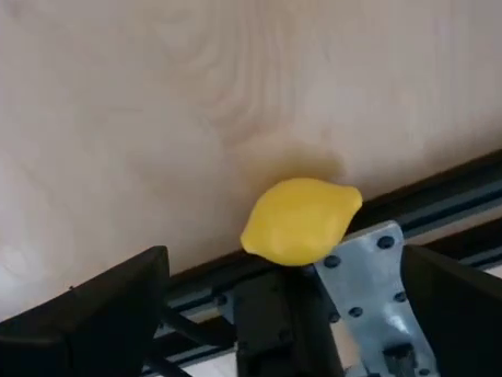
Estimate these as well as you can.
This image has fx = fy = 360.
Q1. Is the small yellow lemon-like toy fruit more than 3 in in width? Write 1 for yes and 0 for no.
A1. 0

Q2. How much distance separates the camera from the small yellow lemon-like toy fruit? In inches, please. Leave out the unit.
A2. 7.2

